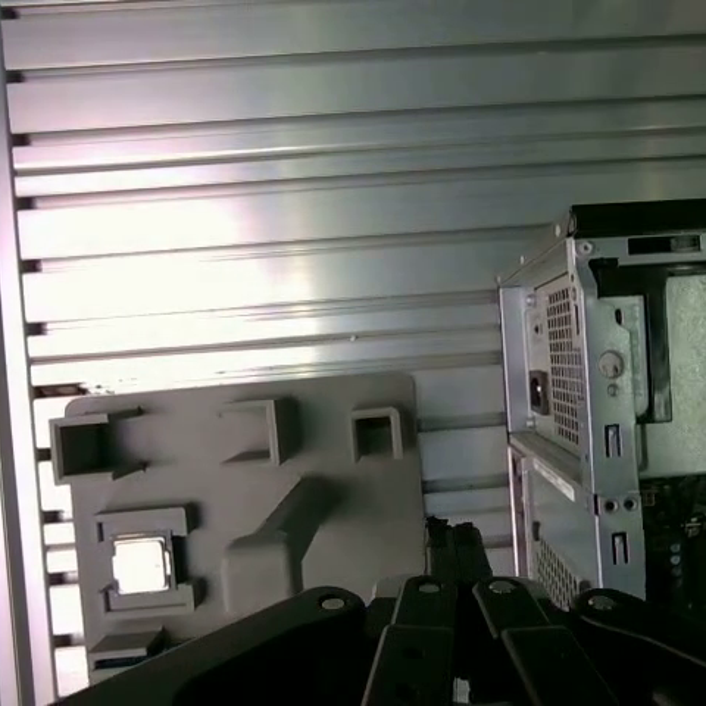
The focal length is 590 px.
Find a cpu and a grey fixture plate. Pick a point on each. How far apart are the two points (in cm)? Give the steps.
Cpu: pixel (141, 564), depth: about 35.0 cm
Grey fixture plate: pixel (327, 443), depth: about 36.7 cm
Offset across the image: about 13.1 cm
Depth offset = 36.7 - 35.0 = 1.7 cm
Total distance = sqrt(offset across the image^2 + depth offset^2) = sqrt(13.1^2 + 1.7^2) = 13.2 cm
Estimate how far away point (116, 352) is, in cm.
36.9
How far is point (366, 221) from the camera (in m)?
0.371
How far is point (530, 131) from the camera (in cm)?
37.3
